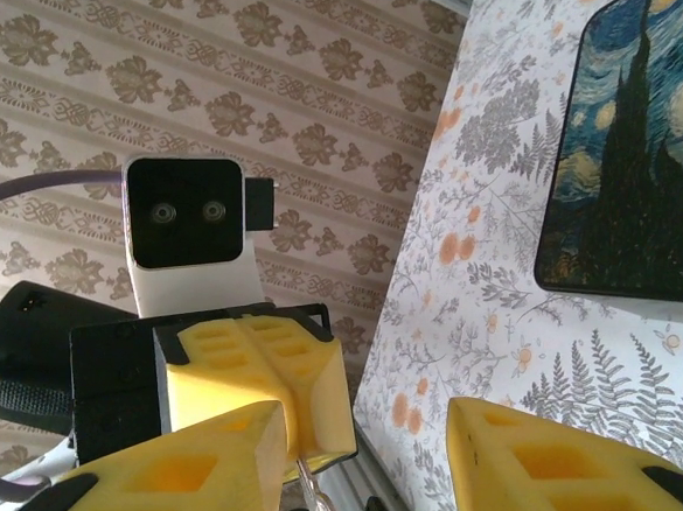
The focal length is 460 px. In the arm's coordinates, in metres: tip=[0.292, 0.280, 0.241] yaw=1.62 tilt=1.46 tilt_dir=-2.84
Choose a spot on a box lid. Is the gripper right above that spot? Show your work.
Box lid: at (648, 141)
Where the gripper would land: right of the image
Error right in the image ≈ 0.041 m (measured parallel to the ground, though from here the point appears left of the landing spot)
Error up in the image ≈ 0.149 m
Image right, in the arm's axes = (cos(yaw), sin(yaw)) = (cos(1.62), sin(1.62)) = (-0.049, 0.999)
Image up, in the arm's axes = (-sin(yaw), cos(yaw)) = (-0.999, -0.049)
Move = error right · image right + error up · image up = 0.041 · (-0.049, 0.999) + 0.149 · (-0.999, -0.049) = (-0.151, 0.034) m
Goal = tip + move = (0.292, 0.280) + (-0.151, 0.034) = (0.141, 0.314) m
Distance to move = √((-0.151)² + 0.034²) = 0.155 m
Lined up (within 0.02 m)? 0.155 ≥ 0.02, so no
